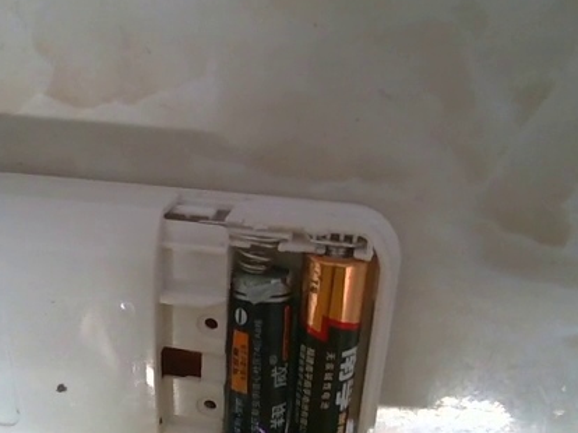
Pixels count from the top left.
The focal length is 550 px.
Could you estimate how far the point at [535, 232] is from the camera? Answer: about 0.088 metres
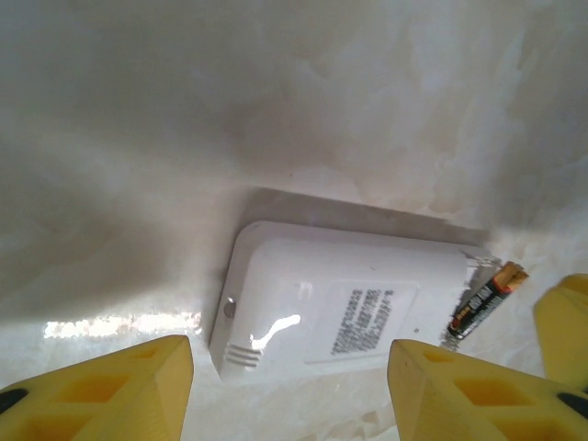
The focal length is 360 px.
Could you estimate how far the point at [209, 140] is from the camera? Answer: about 0.098 metres
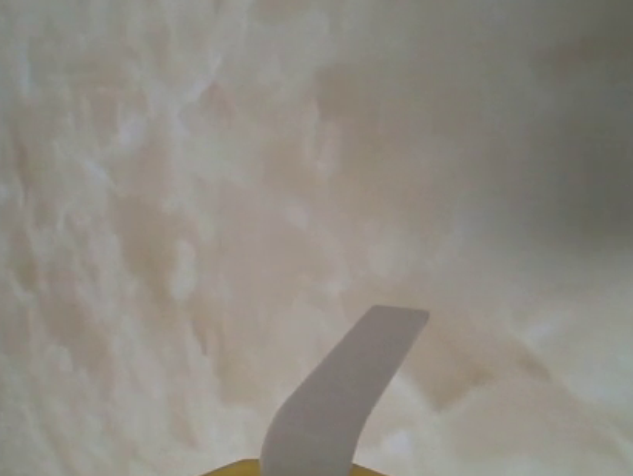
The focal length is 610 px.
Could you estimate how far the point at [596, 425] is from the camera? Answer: about 0.121 metres
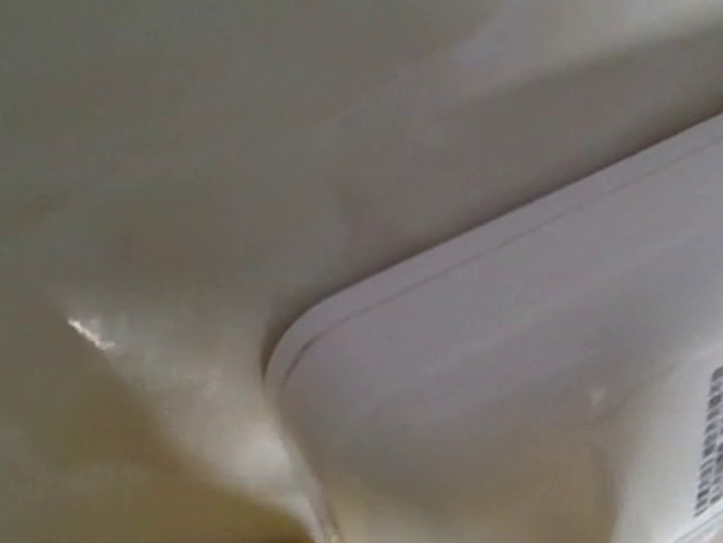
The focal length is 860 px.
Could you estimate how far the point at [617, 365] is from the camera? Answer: about 0.070 metres
